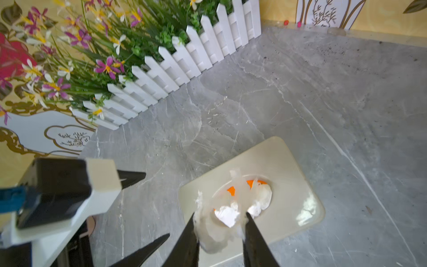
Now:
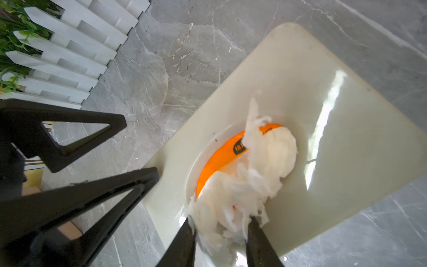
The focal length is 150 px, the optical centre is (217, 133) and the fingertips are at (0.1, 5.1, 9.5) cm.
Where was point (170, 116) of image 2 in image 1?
[196, 150]
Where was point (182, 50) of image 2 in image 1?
[215, 110]
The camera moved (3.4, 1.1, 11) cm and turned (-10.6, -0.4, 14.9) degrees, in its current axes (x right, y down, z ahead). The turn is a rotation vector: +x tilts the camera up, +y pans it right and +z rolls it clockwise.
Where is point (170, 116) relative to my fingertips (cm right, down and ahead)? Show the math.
Same point in image 1: (196, 150)
Lens distortion: small
Corrected for the turn = (196, 150) rotated by (10.6, 0.4, -14.9) degrees = (199, 127)
Disparity in x = 199 - 170 = 29 px
Pixels from centre = 199 - 217 = -18 px
Depth = (focal length * move right - pixels from centre * move ahead) / disparity = (150 * 3.4 - (-18) * 11) / 29 = (510 - (-198)) / 29 = 708 / 29 = 24.4 cm
Right of the camera ≈ -7.8 cm
Down from the camera ≈ -2.7 cm
From the fingertips = (right, down, depth) - fingertips = (-7.8, -2.7, 24.4) - (0.1, 5.1, 9.5) = (-7.9, -7.8, 14.9) cm
Between the fingers? no
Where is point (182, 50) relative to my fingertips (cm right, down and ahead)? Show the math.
Same point in image 1: (215, 110)
Lens distortion: small, but non-square pixels can throw off triangulation
Depth ≈ 24.6 cm
Right of the camera ≈ -5.8 cm
Down from the camera ≈ -12.7 cm
From the fingertips = (right, down, depth) - fingertips = (-5.8, -12.7, 24.6) - (0.1, 5.1, 9.5) = (-5.9, -17.8, 15.1) cm
Between the fingers? no
